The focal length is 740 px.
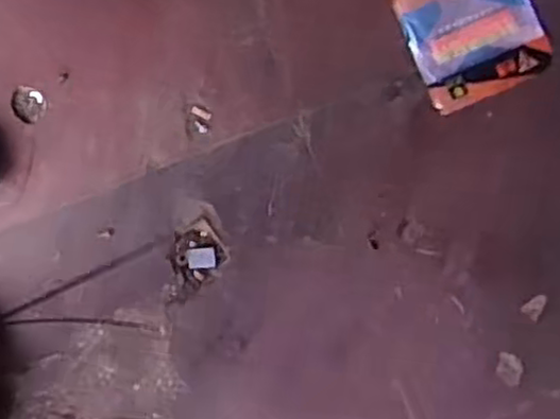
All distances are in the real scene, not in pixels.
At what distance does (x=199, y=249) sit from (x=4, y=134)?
349mm

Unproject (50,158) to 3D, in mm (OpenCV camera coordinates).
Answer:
(-352, -77, 1101)

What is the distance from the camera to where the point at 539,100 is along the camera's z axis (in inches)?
49.28

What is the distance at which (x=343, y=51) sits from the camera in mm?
1205

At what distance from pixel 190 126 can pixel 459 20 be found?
18.93 inches

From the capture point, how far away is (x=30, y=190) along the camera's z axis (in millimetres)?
1094

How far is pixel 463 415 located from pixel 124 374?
0.543 meters

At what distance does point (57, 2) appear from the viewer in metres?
1.069

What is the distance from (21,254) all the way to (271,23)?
1.730 ft

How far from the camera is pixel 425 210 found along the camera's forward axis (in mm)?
1255

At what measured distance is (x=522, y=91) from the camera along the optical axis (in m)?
1.262

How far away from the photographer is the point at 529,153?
4.064ft

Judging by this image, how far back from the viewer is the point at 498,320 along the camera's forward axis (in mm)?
1288

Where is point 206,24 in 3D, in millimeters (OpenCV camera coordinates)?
(-114, -289, 1138)

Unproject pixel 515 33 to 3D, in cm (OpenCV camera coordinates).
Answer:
(38.0, -29.1, 126.7)

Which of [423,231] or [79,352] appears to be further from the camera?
[423,231]

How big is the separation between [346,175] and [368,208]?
0.208 feet

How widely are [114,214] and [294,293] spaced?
1.016 feet

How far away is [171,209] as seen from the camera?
1.149 metres

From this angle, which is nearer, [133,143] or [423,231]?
[133,143]

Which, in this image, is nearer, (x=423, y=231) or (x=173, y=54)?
(x=173, y=54)
